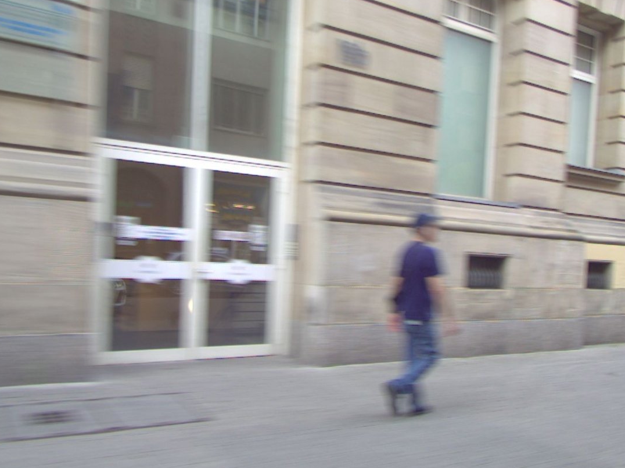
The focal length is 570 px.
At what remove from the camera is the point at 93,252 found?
5.75 meters

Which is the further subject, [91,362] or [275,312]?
[275,312]

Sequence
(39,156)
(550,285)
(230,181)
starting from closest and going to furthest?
(39,156) < (550,285) < (230,181)

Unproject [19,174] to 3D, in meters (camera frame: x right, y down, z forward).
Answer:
(-2.71, -0.53, 5.21)

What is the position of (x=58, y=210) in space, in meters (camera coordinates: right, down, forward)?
(-2.40, -0.21, 5.33)

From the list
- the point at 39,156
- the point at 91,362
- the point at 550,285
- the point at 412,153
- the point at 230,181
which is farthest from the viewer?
the point at 230,181

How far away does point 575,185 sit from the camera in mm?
10511

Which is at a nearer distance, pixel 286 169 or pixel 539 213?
pixel 286 169

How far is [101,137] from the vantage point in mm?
6229

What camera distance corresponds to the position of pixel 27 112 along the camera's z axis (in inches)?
212

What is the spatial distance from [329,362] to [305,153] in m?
2.53

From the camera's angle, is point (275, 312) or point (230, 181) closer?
point (275, 312)

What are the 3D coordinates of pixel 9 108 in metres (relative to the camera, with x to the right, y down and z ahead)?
(-2.88, -1.14, 5.38)

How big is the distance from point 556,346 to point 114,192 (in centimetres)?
905

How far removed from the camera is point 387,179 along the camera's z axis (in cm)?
784

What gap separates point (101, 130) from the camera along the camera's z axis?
20.5 feet

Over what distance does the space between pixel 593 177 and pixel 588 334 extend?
108 inches

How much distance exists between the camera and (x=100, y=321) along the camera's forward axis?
619 cm

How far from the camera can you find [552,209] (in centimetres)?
966

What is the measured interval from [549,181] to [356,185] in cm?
397

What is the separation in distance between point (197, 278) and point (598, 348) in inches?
256

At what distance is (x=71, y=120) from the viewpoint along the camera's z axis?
5.61 metres

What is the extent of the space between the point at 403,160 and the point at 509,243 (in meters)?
2.17
